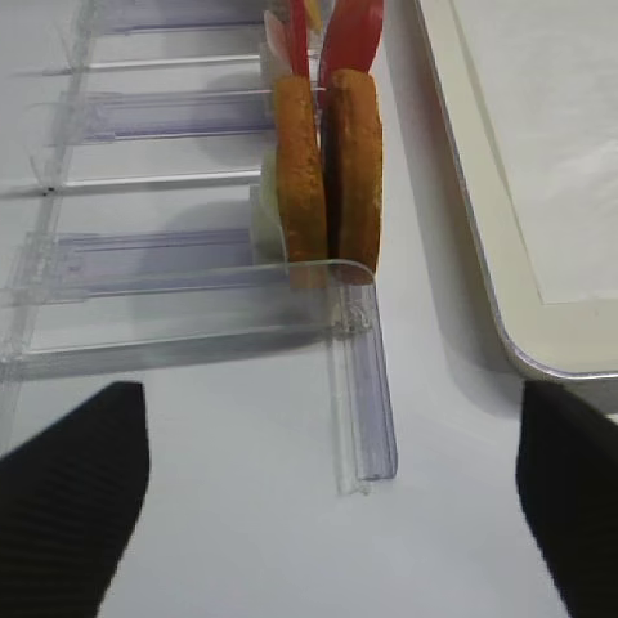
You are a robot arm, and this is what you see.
Sideways, where's the tomato slices seen at x=350, y=32 compared to the fingertips (cm)?
1.2 centimetres right
In the wrist camera, up or down from the end effector centerline, how far is the tomato slices seen at x=350, y=32 (cm)?
6.9 centimetres up
What lateral offset separates the tray seen at x=524, y=303 from the gripper's fingertips (cm)?
9.9 centimetres right
How far the fingers are from the bun halves seen at x=328, y=173 (cm)?
About 16.5 centimetres
